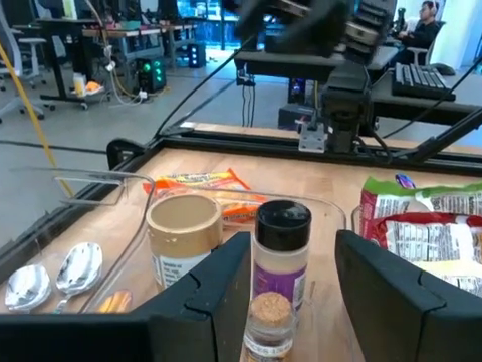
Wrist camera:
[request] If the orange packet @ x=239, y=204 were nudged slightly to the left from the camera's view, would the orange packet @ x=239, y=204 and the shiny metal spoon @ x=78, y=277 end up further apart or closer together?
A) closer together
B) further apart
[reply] A) closer together
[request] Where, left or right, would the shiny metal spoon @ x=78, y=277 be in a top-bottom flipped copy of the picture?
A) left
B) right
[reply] A) left
